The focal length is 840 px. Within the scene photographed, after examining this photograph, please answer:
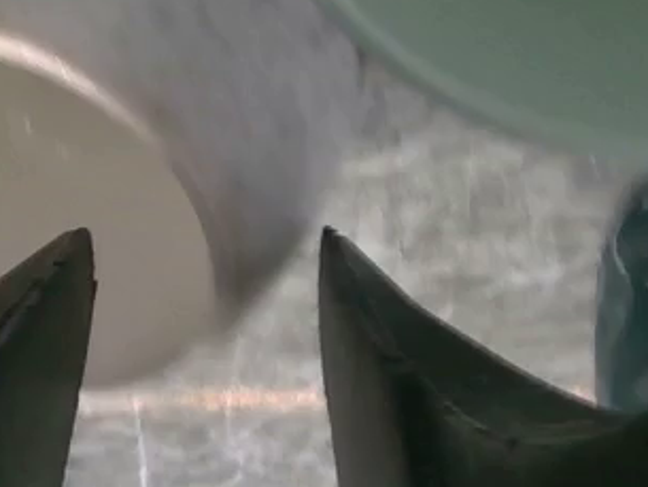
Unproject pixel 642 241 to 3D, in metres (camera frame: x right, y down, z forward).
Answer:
(0.067, -0.001, 0.186)

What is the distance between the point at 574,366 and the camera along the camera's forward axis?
245 mm

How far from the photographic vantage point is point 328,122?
0.473 feet

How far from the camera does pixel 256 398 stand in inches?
11.14

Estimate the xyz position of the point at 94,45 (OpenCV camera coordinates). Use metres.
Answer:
(-0.030, -0.026, 0.105)

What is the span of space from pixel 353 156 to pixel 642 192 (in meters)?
0.067

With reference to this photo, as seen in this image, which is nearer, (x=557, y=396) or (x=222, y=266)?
(x=557, y=396)

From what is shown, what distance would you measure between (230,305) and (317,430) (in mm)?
166

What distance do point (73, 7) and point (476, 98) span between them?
0.060 m

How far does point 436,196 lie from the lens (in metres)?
0.214

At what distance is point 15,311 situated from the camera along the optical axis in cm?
10.2

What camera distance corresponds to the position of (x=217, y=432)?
0.300 m

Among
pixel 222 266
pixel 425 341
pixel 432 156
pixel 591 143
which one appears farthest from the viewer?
pixel 432 156

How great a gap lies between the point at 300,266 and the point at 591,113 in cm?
16.8

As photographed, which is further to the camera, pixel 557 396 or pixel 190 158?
pixel 190 158

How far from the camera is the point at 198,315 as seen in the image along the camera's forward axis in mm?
137

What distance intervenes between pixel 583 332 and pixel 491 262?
0.033 m

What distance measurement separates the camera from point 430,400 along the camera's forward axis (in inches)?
3.13

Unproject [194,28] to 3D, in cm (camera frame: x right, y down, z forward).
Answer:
(-1.9, -3.1, 11.6)

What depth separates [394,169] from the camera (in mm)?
210

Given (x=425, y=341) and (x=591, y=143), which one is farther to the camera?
(x=425, y=341)

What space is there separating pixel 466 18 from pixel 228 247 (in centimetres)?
5.7

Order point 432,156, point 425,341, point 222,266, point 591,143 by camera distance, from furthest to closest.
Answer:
point 432,156 → point 222,266 → point 425,341 → point 591,143
